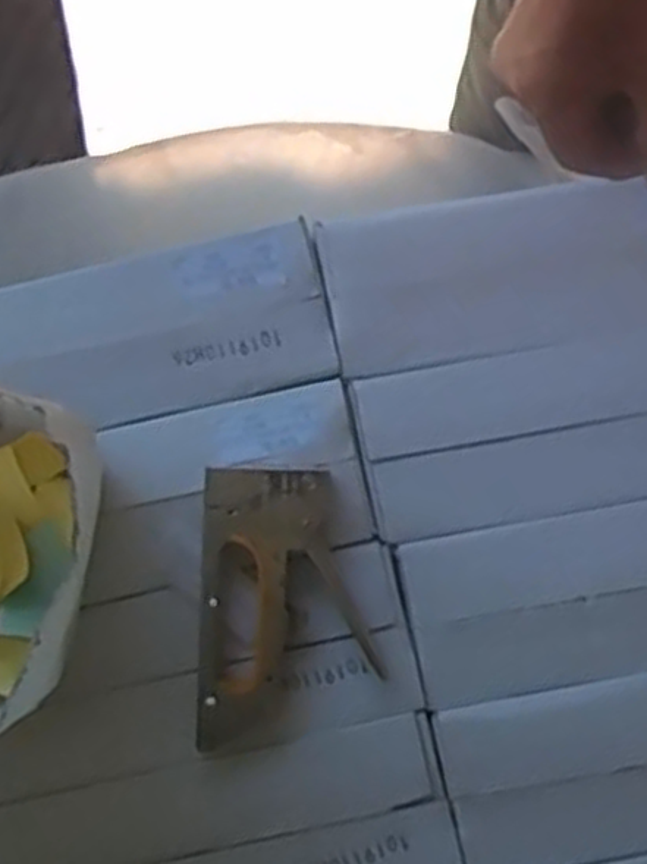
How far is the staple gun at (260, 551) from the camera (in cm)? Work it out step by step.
Edge pixels: (220, 467), (213, 751)
Actual size ≈ 17.7 cm
Apparent size = √((220 - 213)² + (751 - 467)²) = 284 px
Focal length ≈ 1010 px
Depth = focal length × actual size / apparent size = 1010 × 17.7 / 284 = 62.9 cm
